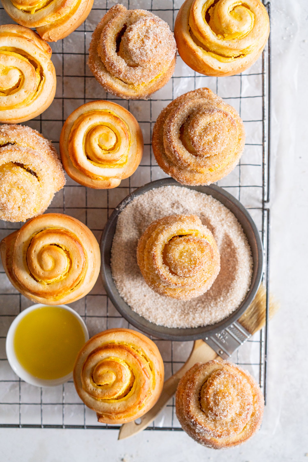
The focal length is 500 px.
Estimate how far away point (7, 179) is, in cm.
41.4
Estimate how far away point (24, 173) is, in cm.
42.1
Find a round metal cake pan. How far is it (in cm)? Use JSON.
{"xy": [182, 331], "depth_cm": 47.4}
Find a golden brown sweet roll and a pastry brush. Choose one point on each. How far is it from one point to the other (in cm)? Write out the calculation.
Golden brown sweet roll: at (198, 137), depth ≈ 41.0 cm
Pastry brush: at (209, 353), depth ≈ 48.1 cm
Gap in the image plane ≈ 19.7 cm
Depth gap = 48.1 − 41.0 = 7.1 cm
Distance = √(gap in the image plane² + depth gap²) = √(19.7² + 7.1²) = 20.9 cm
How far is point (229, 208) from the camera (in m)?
0.48
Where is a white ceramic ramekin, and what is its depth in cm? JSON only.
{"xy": [17, 364], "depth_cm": 48.4}
